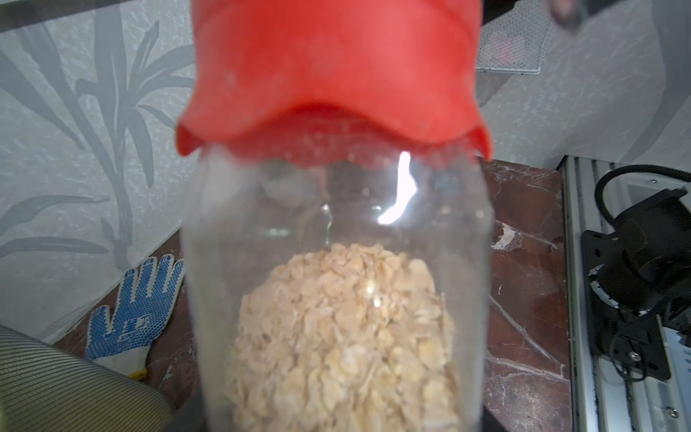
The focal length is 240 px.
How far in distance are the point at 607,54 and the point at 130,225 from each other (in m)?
0.936

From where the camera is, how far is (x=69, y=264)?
421 millimetres

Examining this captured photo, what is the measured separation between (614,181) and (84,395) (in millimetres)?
843

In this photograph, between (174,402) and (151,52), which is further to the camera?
(151,52)

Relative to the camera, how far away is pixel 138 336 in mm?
375

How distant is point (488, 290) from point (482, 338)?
74 mm

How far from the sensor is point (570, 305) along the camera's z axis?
35.2 cm

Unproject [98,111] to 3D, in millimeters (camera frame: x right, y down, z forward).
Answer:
(-412, -162, 405)

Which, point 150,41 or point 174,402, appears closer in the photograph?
point 174,402

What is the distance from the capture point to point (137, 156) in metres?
0.470

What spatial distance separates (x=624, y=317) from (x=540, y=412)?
0.173 m

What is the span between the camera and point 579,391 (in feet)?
0.956

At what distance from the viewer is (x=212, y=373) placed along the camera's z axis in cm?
6.2

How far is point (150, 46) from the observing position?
445 millimetres

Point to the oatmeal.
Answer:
[344,337]

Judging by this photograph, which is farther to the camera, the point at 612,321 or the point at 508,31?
the point at 508,31

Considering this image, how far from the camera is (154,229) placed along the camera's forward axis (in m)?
0.525

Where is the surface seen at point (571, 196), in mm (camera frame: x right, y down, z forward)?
(450, -35, 478)
